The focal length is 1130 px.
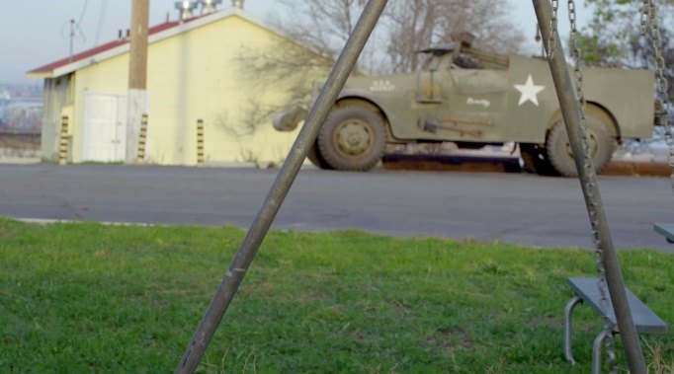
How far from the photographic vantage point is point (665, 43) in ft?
87.6

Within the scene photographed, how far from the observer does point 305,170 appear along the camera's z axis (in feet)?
58.2

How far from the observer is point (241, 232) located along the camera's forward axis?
8.56 metres

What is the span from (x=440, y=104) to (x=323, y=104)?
14292mm

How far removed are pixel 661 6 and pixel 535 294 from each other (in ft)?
65.0

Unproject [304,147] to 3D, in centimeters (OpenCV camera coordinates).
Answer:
(-10, -12, 347)

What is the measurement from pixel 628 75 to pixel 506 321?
526 inches

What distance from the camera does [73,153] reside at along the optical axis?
3338 cm

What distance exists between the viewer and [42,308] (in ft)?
17.9

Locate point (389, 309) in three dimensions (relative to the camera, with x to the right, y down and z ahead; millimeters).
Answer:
(271, 629, 5805)

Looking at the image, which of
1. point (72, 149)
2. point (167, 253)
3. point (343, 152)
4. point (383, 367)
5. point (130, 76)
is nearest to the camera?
point (383, 367)

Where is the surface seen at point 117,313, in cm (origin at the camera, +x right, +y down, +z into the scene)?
(-105, 60, 539)

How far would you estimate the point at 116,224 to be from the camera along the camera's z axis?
8891mm

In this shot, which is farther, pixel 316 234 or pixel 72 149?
pixel 72 149

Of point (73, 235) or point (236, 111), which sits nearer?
point (73, 235)

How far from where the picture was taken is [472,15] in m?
38.1

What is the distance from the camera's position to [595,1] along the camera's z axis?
28.0 meters

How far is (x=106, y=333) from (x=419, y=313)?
5.28ft

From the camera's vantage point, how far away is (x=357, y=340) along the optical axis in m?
5.07

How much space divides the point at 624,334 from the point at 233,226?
5.70 meters

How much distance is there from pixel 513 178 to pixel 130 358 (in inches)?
509

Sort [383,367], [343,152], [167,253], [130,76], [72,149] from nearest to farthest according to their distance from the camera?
[383,367] → [167,253] → [343,152] → [130,76] → [72,149]
